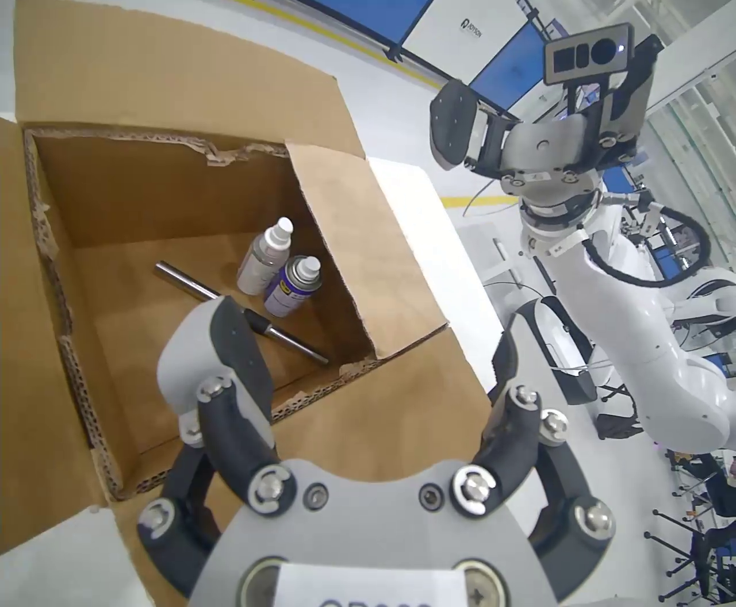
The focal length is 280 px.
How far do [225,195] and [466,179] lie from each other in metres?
2.834

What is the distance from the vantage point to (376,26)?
2240 mm

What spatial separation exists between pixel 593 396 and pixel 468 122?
203.3 cm

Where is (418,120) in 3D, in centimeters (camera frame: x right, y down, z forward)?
(40.9, -167.6, 245.5)

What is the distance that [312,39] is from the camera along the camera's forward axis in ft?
6.200

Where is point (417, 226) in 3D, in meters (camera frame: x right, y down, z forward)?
(0.103, -0.183, 0.650)

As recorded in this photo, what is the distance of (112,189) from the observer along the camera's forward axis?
8.70 inches

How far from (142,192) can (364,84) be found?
249.1 centimetres

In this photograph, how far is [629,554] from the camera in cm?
192.9

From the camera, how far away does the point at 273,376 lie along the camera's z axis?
0.333m

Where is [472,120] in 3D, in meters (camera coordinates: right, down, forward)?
(0.075, -0.140, 0.205)

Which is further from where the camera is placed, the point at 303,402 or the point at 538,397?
the point at 303,402

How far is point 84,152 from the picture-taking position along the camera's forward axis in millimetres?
181

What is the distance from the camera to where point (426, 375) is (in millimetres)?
264

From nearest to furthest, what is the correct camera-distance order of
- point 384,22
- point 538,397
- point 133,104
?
1. point 538,397
2. point 133,104
3. point 384,22

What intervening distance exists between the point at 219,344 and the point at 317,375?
28.0 cm

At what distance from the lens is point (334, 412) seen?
0.199 meters

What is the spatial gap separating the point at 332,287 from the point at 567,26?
624.0cm

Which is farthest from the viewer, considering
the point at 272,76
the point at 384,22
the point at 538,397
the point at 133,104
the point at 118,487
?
the point at 384,22

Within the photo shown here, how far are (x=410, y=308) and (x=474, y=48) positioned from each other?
12.862 feet

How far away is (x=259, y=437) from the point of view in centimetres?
7.3

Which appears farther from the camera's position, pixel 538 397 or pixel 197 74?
pixel 197 74

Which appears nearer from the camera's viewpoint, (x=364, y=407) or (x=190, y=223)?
(x=364, y=407)
